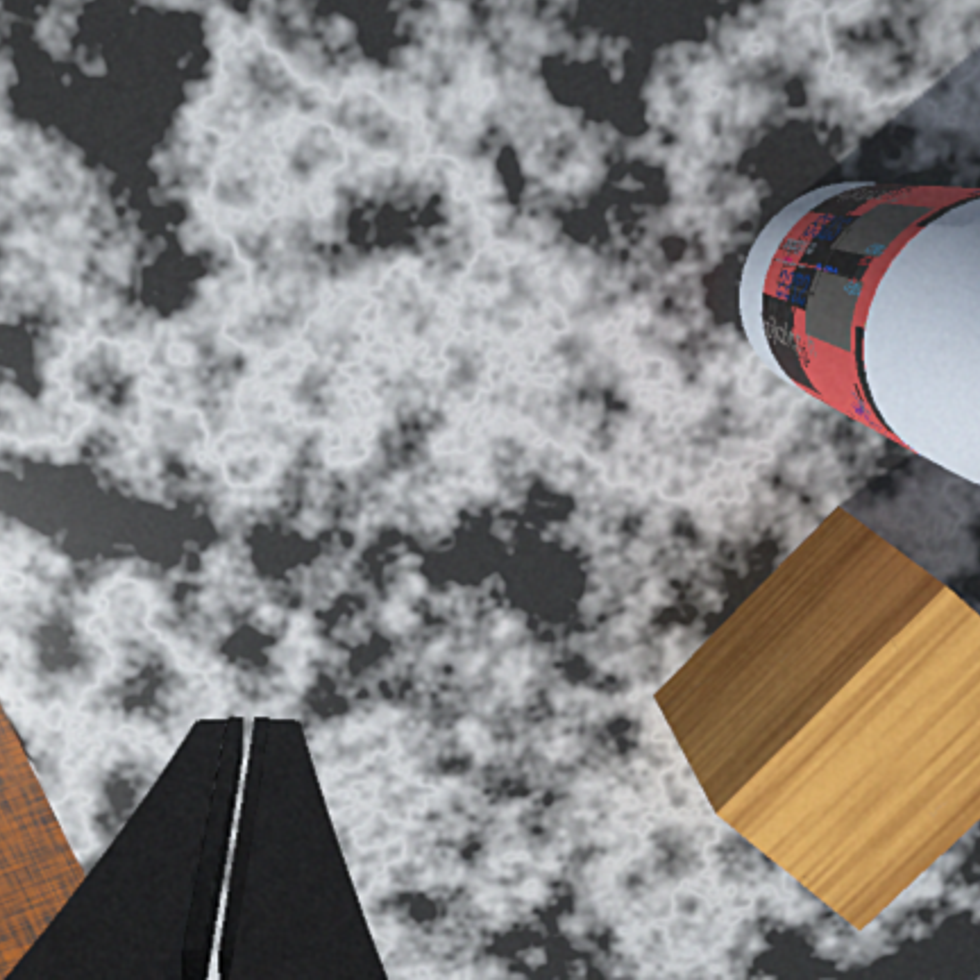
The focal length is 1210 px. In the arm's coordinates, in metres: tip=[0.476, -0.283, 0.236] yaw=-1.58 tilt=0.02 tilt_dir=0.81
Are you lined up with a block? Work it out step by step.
Block: pixel (858, 717)
Spot straight below the gripper: (313, 416)
Offset right in the picture ≈ 0.104 m
Offset up in the picture ≈ -0.045 m
Picture right, in the arm's axes = (cos(yaw), sin(yaw)) = (cos(-1.58), sin(-1.58)) = (-0.009, -1.000)
Picture up, in the arm's axes = (-sin(yaw), cos(yaw)) = (1.000, -0.009)
Move = offset right × picture right + offset up × picture up = 0.104 × (-0.009, -1.000) + (-0.045) × (1.000, -0.009) = (-0.046, -0.104) m
Goal = tip + move = (0.476, -0.283) + (-0.046, -0.104) = (0.430, -0.387) m
Distance to move = √((-0.046)² + (-0.104)²) = 0.114 m
Lined up (within 0.02 m)? 0.114 ≥ 0.02, so no
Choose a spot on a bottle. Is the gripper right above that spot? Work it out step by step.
Bottle: pixel (942, 323)
Spot straight below the gripper: (313, 416)
Offset right in the picture ≈ 0.095 m
Offset up in the picture ≈ 0.034 m
Picture right, in the arm's axes = (cos(yaw), sin(yaw)) = (cos(-1.58), sin(-1.58)) = (-0.009, -1.000)
Picture up, in the arm's axes = (-sin(yaw), cos(yaw)) = (1.000, -0.009)
Move = offset right × picture right + offset up × picture up = 0.095 × (-0.009, -1.000) + 0.034 × (1.000, -0.009) = (0.033, -0.095) m
Goal = tip + move = (0.476, -0.283) + (0.033, -0.095) = (0.509, -0.378) m
Distance to move = √(0.033² + (-0.095)²) = 0.101 m
Lined up (within 0.02 m)? 0.101 ≥ 0.02, so no
